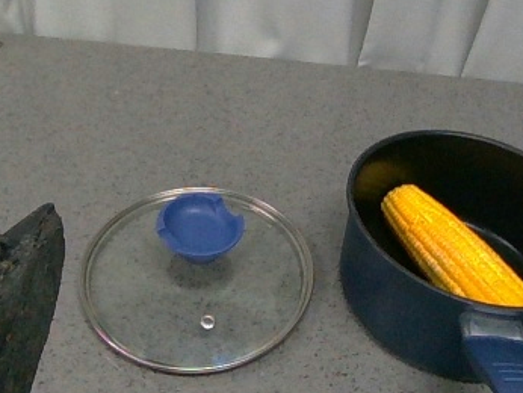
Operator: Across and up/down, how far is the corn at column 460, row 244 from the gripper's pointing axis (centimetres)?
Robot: 12.7 centimetres right; 20.7 centimetres down.
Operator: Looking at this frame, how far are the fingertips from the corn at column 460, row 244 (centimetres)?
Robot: 33.2 centimetres.
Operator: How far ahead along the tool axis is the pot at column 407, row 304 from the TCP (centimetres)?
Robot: 18.0 centimetres.
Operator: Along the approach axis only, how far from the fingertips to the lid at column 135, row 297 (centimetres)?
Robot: 22.5 centimetres.
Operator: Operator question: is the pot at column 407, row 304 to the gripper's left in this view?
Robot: Nope.
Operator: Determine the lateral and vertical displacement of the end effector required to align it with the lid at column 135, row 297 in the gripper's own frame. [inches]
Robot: 3.7 inches left; 10.0 inches down.
